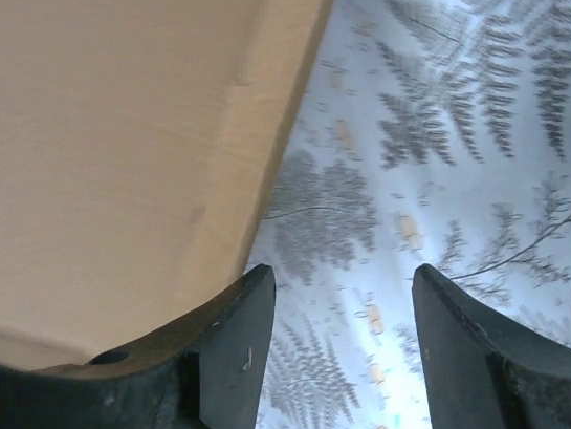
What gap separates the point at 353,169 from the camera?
22.2 cm

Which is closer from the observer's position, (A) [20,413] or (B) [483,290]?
(A) [20,413]

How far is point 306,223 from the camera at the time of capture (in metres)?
0.28

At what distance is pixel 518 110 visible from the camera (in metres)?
0.14

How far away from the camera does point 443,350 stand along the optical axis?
0.10m

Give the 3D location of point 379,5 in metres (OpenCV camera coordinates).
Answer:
(0.038, -0.085, 0.181)

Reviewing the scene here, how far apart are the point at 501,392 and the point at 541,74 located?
105 mm

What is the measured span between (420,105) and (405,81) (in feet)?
0.04

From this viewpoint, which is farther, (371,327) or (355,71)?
(371,327)

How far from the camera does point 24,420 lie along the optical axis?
0.145ft

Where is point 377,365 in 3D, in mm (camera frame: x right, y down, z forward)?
(51, 83, 242)

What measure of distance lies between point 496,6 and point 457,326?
10.6cm

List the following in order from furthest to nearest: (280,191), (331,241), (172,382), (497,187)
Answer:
(280,191)
(331,241)
(497,187)
(172,382)

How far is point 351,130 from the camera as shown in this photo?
216 mm

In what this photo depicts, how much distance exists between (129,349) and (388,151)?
0.468 ft

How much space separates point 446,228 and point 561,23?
0.08 meters

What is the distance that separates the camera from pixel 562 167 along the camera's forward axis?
0.421 ft

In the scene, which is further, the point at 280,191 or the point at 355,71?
the point at 280,191

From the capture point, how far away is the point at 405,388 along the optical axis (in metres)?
0.22

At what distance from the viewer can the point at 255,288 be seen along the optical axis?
0.12 metres

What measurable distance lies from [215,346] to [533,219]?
0.11m

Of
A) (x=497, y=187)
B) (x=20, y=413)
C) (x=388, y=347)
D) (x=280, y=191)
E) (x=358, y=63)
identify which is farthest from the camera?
(x=280, y=191)

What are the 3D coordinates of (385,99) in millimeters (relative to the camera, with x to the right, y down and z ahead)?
(43, -49, 190)
